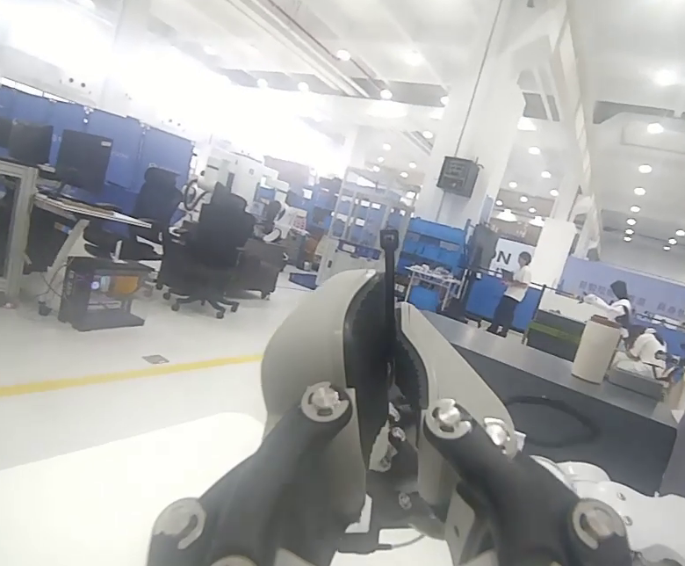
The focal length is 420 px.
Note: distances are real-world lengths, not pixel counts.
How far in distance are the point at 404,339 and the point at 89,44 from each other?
858.0cm

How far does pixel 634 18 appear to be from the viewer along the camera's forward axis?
15.270ft

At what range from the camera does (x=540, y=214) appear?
7784 mm

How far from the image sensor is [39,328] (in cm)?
289.6

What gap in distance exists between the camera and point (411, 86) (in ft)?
24.38

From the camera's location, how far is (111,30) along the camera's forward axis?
6847 millimetres

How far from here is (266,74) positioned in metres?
8.04

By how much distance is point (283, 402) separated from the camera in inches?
5.27

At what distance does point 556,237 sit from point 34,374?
7.30 meters

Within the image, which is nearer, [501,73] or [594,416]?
[594,416]

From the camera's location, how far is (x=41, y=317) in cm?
308.0

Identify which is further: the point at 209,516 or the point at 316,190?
the point at 316,190

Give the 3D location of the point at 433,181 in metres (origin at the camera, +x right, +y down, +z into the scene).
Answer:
(1.170, -1.304, 5.415)

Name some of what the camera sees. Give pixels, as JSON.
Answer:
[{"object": "black zip tie", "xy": [387, 265]}]

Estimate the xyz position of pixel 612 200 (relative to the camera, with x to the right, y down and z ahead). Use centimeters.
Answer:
(521.9, -162.1, 766.3)

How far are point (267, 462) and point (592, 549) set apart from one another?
0.235ft

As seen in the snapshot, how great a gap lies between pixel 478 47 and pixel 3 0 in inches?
264.13

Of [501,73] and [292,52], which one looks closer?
[501,73]
